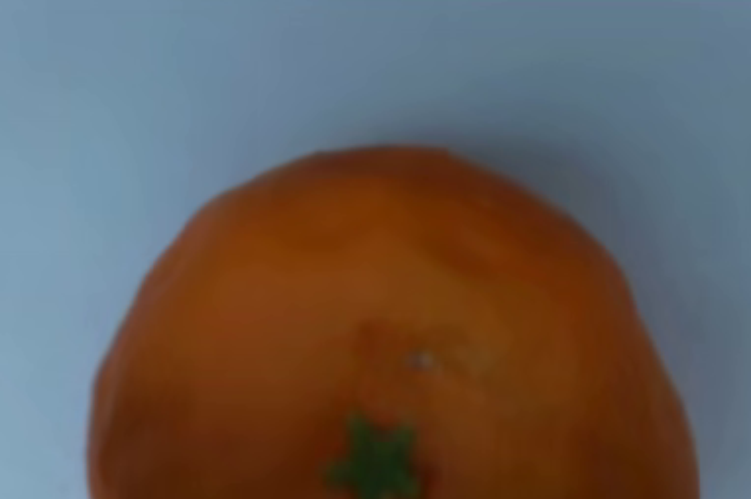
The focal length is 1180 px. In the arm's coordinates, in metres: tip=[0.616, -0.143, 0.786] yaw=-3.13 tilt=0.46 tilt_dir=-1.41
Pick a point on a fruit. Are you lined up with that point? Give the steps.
Fruit: pixel (390, 405)
Spot straight below the gripper: (369, 439)
Gap right in the picture: about 0.002 m
Gap up in the picture: about 0.003 m
Picture right, in the arm's axes = (cos(yaw), sin(yaw)) = (cos(-3.13), sin(-3.13)) = (-1.000, -0.012)
Picture up, in the arm's axes = (-sin(yaw), cos(yaw)) = (0.012, -1.000)
Move = gap right * picture right + gap up * picture up = 0.002 * (-1.000, -0.012) + 0.003 * (0.012, -1.000) = (-0.002, -0.003) m
Target = tip + move = (0.616, -0.143) + (-0.002, -0.003) = (0.614, -0.146) m
Distance to move = sqrt((-0.002)^2 + (-0.003)^2) = 0.004 m
Lined up (within 0.02 m)? 0.004 < 0.02, so yes
